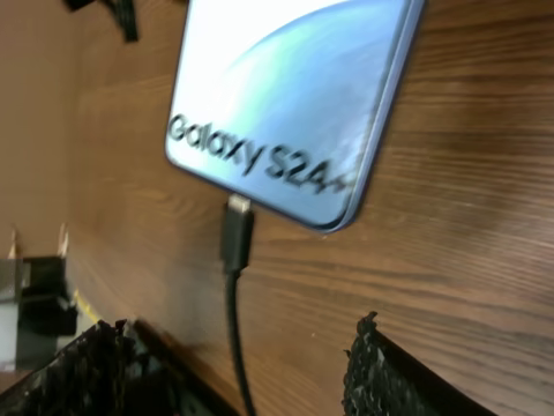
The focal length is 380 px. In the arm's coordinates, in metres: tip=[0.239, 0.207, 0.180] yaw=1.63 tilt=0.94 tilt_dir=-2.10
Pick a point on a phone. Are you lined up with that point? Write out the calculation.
Phone: pixel (292, 64)
Where the gripper would land if lowered straight down: (484, 275)
Gap right in the picture ≈ 0.009 m (measured parallel to the ground, though from here the point appears left of the landing spot)
Gap up in the picture ≈ 0.073 m
Picture right, in the arm's axes = (cos(yaw), sin(yaw)) = (cos(1.63), sin(1.63)) = (-0.059, 0.998)
Picture up, in the arm's axes = (-sin(yaw), cos(yaw)) = (-0.998, -0.059)
Move = gap right × picture right + gap up × picture up = 0.009 × (-0.059, 0.998) + 0.073 × (-0.998, -0.059) = (-0.073, 0.005) m
Goal = tip + move = (0.239, 0.207) + (-0.073, 0.005) = (0.166, 0.212) m
Length of the move = √((-0.073)² + 0.005²) = 0.073 m
Lined up (within 0.02 m)? 0.073 ≥ 0.02, so no
